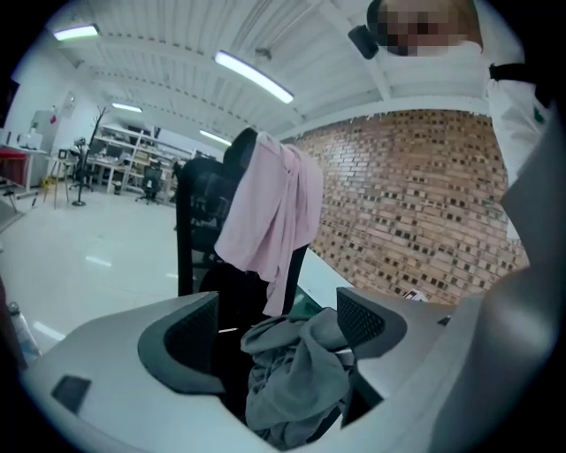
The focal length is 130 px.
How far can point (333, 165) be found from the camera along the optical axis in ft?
5.093

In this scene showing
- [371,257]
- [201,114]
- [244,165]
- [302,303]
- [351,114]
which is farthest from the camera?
[201,114]

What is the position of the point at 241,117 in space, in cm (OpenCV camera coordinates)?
(-103.9, -290.0, 295.2)

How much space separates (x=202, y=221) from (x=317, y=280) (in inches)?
50.90

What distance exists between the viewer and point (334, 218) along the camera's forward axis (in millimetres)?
1409

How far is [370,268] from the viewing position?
1.010 m

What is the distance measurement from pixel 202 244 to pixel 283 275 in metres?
0.245

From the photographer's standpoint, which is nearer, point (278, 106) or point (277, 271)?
point (277, 271)

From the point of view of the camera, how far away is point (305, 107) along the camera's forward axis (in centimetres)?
203.5

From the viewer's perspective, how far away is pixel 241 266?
322mm

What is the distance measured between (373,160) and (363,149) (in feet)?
0.714

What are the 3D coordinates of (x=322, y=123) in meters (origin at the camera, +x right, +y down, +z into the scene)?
(0.703, -1.689, 1.858)

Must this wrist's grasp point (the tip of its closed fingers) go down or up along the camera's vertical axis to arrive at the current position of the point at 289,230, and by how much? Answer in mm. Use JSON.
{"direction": "up", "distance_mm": 35}

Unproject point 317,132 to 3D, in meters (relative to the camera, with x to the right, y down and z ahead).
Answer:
(0.623, -1.526, 1.904)

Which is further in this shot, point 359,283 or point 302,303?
point 359,283

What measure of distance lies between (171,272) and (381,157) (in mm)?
2653

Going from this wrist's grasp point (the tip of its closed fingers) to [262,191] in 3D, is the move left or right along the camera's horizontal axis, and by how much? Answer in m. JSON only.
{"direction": "left", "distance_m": 0.054}

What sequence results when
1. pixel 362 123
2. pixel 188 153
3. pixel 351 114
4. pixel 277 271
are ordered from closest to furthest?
pixel 277 271
pixel 362 123
pixel 351 114
pixel 188 153

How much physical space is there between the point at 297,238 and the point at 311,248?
1222 mm

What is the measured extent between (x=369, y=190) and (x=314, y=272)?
1021mm

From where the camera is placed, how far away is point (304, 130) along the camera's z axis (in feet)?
7.199

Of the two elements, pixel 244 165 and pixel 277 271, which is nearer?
pixel 244 165

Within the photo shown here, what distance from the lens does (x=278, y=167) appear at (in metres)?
0.351

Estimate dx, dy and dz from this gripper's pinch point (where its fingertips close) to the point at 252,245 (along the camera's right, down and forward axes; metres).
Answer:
(-0.078, 0.000, 0.217)

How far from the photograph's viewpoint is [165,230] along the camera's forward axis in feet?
6.579

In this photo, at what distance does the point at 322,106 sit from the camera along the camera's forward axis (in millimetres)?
1857

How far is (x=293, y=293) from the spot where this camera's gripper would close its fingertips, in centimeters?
43.1
